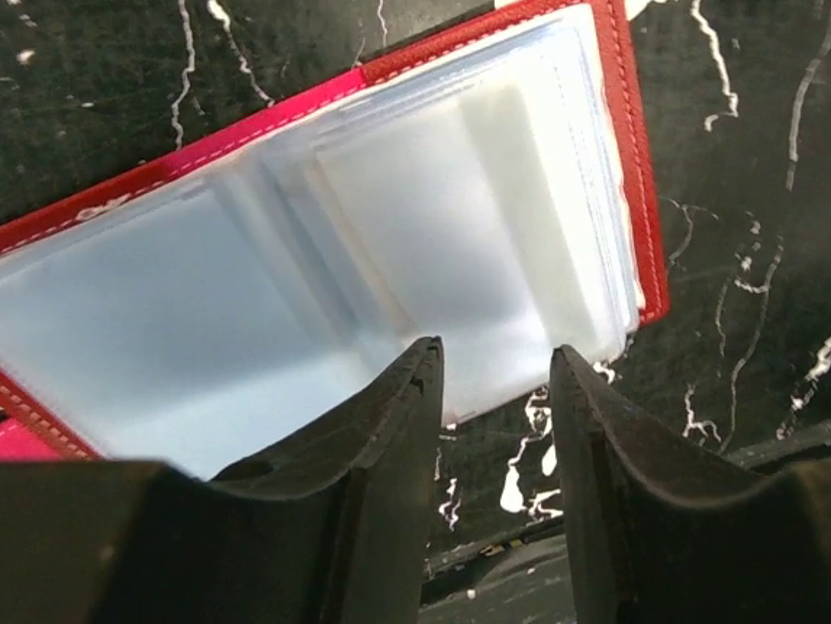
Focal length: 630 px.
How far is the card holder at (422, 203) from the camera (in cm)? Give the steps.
Physical size ≈ 15.9 cm
Edge pixels: (17, 413), (645, 144)
Apparent size = √((645 - 17)² + (413 - 144)²) = 683 px
Depth = focal length · physical size / apparent size = 630 · 15.9 / 683 = 14.7 cm
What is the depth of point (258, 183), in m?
0.13
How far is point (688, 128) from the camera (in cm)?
16.9
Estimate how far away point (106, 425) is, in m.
0.14
